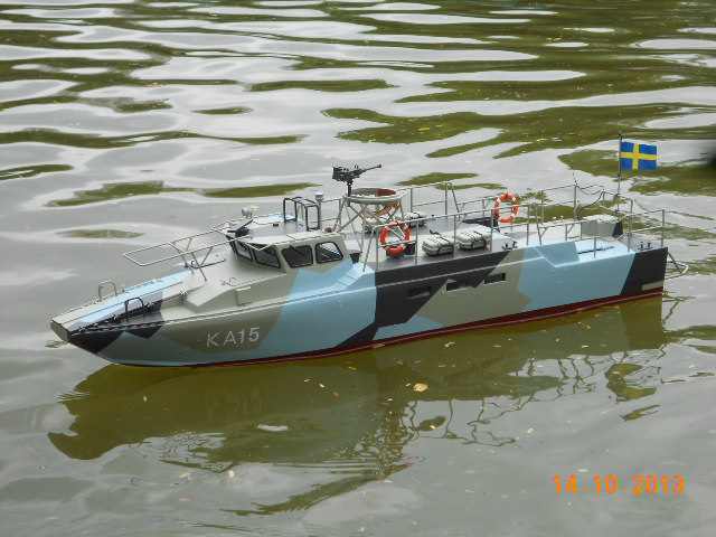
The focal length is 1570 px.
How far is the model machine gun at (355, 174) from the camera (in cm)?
294.5
